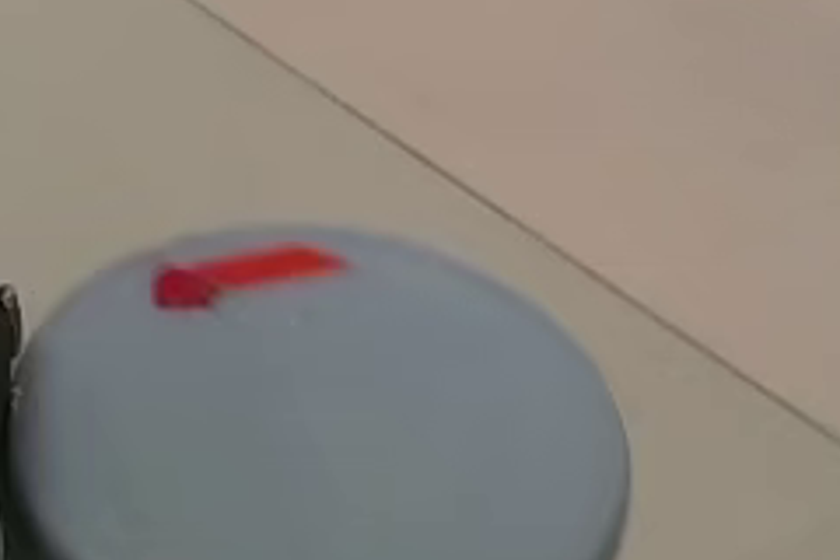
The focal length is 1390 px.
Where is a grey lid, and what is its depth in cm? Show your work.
Pixel: (316, 502)
Edges: (16, 451), (622, 512)
Apparent size = √((622 − 16)² + (512 − 451)²) = 609 px
Real size ≈ 4.2 cm
Distance from the camera = focal length × real size / apparent size = 1390 × 4.2 / 609 = 9.6 cm
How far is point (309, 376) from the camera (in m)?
0.10
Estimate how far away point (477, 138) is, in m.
0.44
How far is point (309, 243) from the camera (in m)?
0.12
